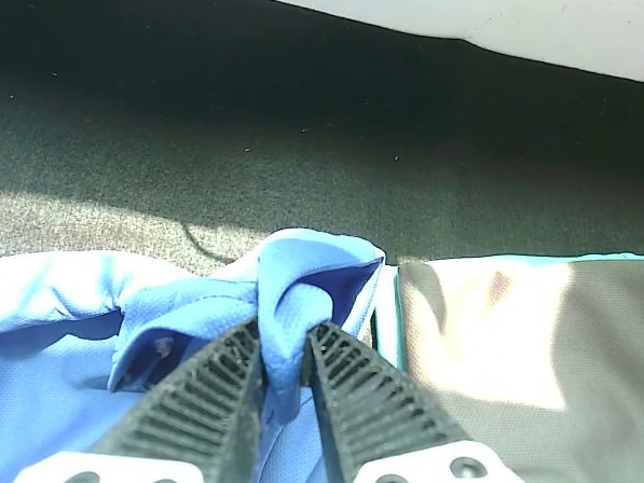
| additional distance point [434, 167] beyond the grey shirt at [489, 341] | 7.3 centimeters. |
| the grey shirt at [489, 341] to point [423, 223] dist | 8.4 centimeters. |
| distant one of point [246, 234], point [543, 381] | Point [246, 234]. |
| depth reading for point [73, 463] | 7.4 centimeters. |
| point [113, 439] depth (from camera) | 8.4 centimeters. |
